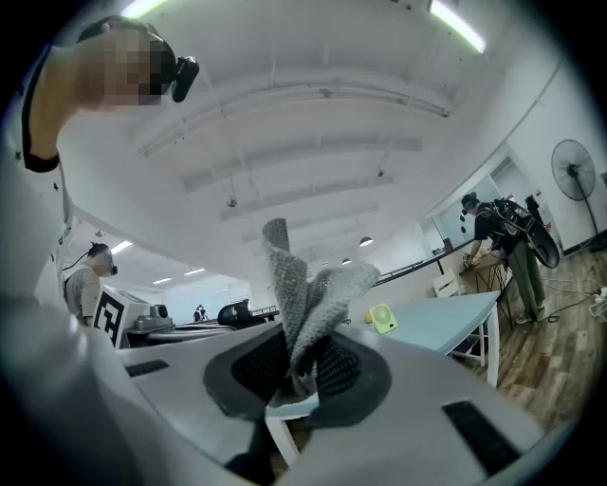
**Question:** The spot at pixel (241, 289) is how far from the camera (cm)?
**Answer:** Roughly 532.1 cm.

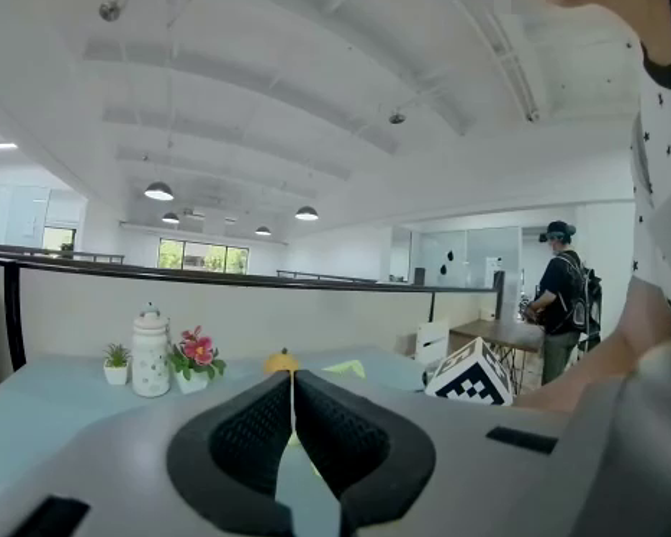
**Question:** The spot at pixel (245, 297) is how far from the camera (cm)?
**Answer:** Roughly 60.7 cm.

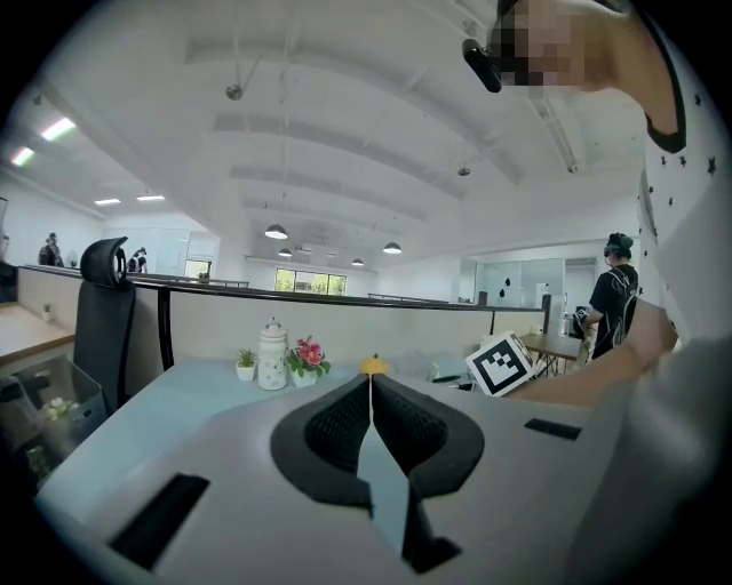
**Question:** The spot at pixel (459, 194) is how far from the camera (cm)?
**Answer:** Roughly 367.4 cm.

